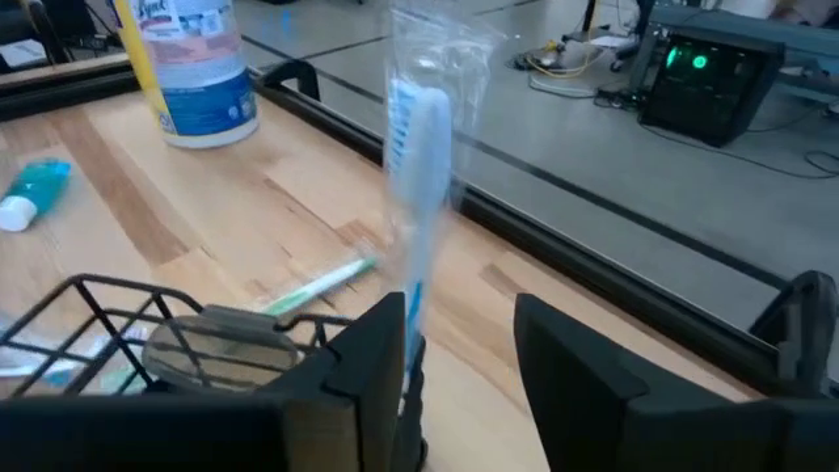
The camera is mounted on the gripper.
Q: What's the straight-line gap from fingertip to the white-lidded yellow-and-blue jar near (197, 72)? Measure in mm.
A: About 421 millimeters.
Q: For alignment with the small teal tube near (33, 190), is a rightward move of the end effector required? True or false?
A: False
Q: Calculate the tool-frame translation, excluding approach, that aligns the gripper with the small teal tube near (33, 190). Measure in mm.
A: It's 350 millimeters to the left and 36 millimeters down in the gripper's frame.
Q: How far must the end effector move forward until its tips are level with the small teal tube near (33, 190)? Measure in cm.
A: About 26.6 centimeters along the axis.
